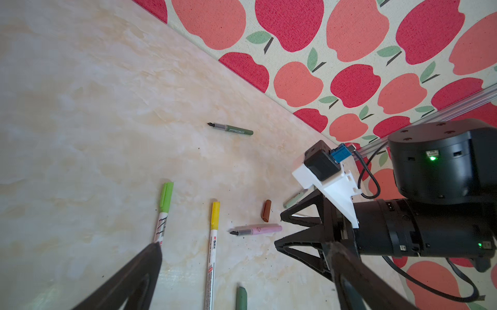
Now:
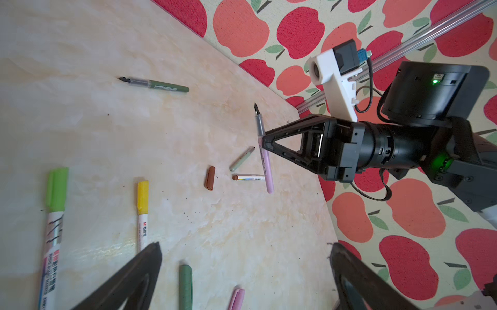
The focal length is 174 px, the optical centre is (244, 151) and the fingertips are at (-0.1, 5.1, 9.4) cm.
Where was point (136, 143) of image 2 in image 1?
[213, 171]
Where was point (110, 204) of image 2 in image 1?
[193, 215]
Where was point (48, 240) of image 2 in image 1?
[157, 232]
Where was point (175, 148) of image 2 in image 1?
[240, 179]
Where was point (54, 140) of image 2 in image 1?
[168, 163]
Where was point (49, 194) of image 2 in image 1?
[162, 199]
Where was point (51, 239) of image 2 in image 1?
[159, 232]
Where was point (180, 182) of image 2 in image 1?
[242, 209]
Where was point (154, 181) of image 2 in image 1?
[223, 204]
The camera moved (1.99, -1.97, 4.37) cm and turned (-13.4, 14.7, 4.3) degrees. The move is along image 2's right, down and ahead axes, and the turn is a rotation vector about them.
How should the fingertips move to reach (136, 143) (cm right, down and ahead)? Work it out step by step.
Same point in image 1: (213, 171)
Lens distortion: small
Without the rotation = (213, 171) rotated by (13.4, -14.7, -4.3) degrees = (164, 134)
Parallax in x = 164 − 136 = 28 px
Pixels from centre = 164 − 244 = -80 px
Depth = (focal length × move right − pixels from centre × move ahead) ÷ parallax = (174 × 1.99 − (-80) × 4.37) ÷ 28 = (346.26 − (-349.6)) ÷ 28 = 695.86 ÷ 28 = 24.9 cm
Right of the camera = (x − centre x) × depth ÷ focal length = (136 − 244) × 24.9 ÷ 174 = -15.5 cm
Down from the camera = (y − centre y) × depth ÷ focal length = (143 − 151) × 24.9 ÷ 174 = -1.1 cm
From the fingertips = (right, down, depth) − fingertips = (-15.5, -1.1, 24.9) − (-0.1, 5.1, 9.4) = (-15.4, -6.2, 15.5) cm
Between the fingers? no
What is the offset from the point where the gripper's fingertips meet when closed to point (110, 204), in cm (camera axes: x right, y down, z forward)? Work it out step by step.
Same point in image 1: (193, 215)
Lens distortion: small
Without the rotation = (193, 215) rotated by (13.4, -14.7, -4.3) degrees = (148, 181)
Parallax in x = 148 − 110 = 38 px
Pixels from centre = 148 − 244 = -96 px
Depth = (focal length × move right − pixels from centre × move ahead) ÷ parallax = (174 × 1.99 − (-96) × 4.37) ÷ 38 = (346.26 − (-419.52)) ÷ 38 = 765.78 ÷ 38 = 20.2 cm
Right of the camera ≈ -15.5 cm
Down from the camera ≈ 5.7 cm
From the fingertips = (right, down, depth) − fingertips = (-15.5, 5.7, 20.2) − (-0.1, 5.1, 9.4) = (-15.4, 0.6, 10.8) cm
Between the fingers? no
